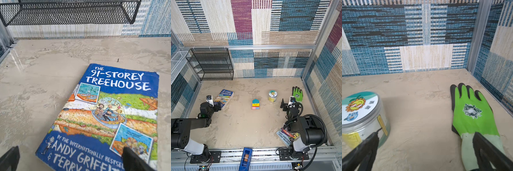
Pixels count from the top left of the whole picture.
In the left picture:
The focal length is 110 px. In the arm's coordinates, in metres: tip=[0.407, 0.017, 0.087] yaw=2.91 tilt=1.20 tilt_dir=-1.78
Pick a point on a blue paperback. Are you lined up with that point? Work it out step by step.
Blue paperback: at (109, 114)
Going straight down, the gripper lands at: (72, 155)
Error right in the image ~ 0.057 m
Error up in the image ~ 0.047 m
Image right, in the arm's axes = (cos(yaw), sin(yaw)) = (cos(2.91), sin(2.91)) = (-0.973, 0.230)
Image up, in the arm's axes = (-sin(yaw), cos(yaw)) = (-0.230, -0.973)
Move = error right * image right + error up * image up = 0.057 * (-0.973, 0.230) + 0.047 * (-0.230, -0.973) = (-0.066, -0.033) m
New position = tip + move = (0.407, 0.017) + (-0.066, -0.033) = (0.341, -0.016) m
Distance to move = sqrt((-0.066)**2 + (-0.033)**2) = 0.074 m
Lined up (within 0.02 m)? 0.074 >= 0.02, so no
